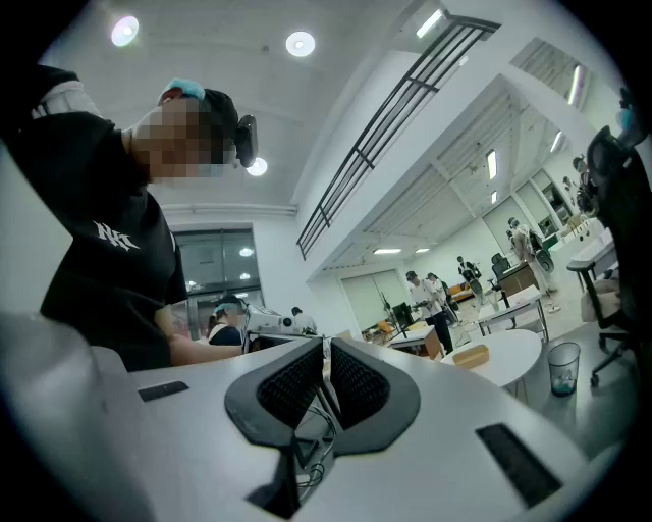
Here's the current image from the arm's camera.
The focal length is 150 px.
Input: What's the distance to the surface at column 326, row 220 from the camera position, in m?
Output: 3.323 metres.
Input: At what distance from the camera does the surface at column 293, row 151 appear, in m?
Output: 3.462 metres.
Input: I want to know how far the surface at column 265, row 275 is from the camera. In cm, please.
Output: 381.7 centimetres.
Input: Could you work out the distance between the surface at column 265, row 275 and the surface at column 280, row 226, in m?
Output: 1.691 metres.
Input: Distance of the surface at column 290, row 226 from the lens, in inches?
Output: 189.2 inches.
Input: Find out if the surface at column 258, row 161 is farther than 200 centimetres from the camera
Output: Yep.
